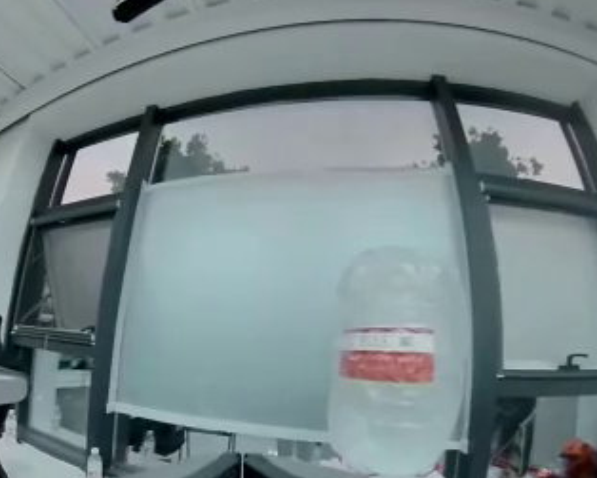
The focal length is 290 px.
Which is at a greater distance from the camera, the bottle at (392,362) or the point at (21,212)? the point at (21,212)
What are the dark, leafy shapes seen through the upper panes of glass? They are the tops of trees outside.
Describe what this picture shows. A wide-angle indoor view of dark-framed windows with pale coverings, with a big see-through container bearing a red and white label in the foreground.
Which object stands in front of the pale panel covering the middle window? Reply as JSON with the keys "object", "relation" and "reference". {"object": "large clear plastic bottle", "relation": "in front of", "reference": "pale panel over the middle window"}
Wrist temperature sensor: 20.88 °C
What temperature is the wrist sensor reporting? 20.88 °C
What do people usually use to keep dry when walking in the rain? An umbrella or a raincoat
